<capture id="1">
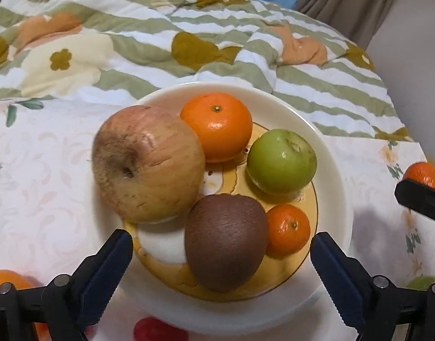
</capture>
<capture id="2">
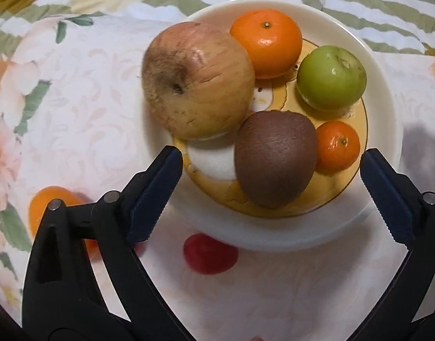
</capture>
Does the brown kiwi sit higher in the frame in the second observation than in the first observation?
yes
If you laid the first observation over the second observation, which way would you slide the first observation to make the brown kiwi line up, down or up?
up
